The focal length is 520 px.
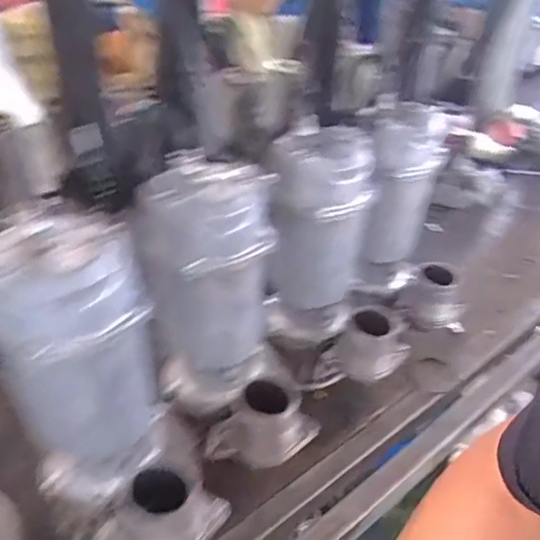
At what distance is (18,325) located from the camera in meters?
0.428

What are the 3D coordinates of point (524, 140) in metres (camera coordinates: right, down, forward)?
(0.819, -0.415, 1.654)

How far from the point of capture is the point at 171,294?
578mm

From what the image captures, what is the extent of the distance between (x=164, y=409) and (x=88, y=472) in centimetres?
13.1

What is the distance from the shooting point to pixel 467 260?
1246mm

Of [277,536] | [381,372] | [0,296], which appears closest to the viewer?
[0,296]

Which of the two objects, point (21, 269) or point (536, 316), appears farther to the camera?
point (536, 316)

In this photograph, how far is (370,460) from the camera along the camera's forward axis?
763 millimetres

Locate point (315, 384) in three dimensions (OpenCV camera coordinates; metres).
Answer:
(0.073, 0.187, 0.821)

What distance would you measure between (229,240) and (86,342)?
0.185m

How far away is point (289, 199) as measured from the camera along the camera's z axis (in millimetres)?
674

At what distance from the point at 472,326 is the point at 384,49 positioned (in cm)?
59.6

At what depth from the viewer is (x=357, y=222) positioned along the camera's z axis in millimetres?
710

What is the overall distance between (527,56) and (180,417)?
99.12 inches

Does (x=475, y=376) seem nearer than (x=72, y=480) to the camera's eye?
No

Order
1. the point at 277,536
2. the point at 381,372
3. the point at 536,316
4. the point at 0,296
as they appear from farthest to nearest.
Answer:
the point at 536,316 → the point at 381,372 → the point at 277,536 → the point at 0,296

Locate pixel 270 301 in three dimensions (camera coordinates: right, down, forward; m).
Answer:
(0.002, 0.054, 0.865)

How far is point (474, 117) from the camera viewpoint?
1.547 metres

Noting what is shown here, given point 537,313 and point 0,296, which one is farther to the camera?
point 537,313

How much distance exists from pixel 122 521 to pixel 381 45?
3.238ft

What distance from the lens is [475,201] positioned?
1395mm

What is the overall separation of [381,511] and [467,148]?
110.5 centimetres

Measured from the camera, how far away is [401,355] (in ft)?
2.494
